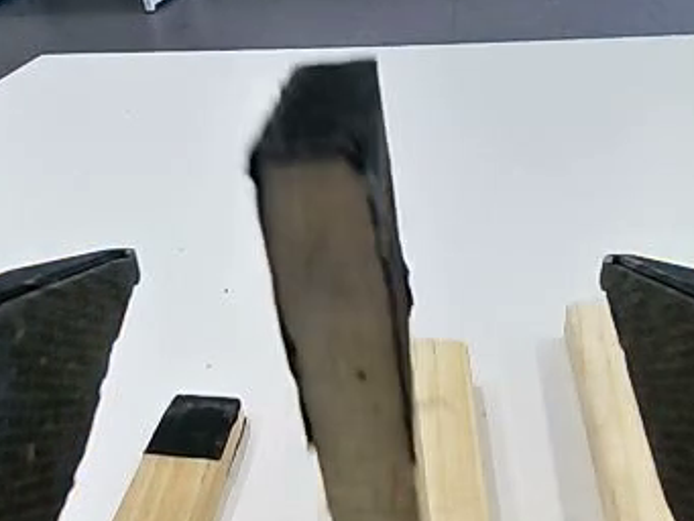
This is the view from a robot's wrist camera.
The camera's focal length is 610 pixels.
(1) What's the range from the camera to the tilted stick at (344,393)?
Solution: Depth: 6.4 centimeters.
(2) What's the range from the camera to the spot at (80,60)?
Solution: Depth: 56.4 centimeters.
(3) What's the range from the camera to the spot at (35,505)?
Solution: Depth: 7.4 centimeters.
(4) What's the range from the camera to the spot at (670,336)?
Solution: Depth: 7.6 centimeters.
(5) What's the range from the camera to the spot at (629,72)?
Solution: Depth: 41.8 centimeters.
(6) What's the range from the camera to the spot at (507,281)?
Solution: Depth: 25.8 centimeters.
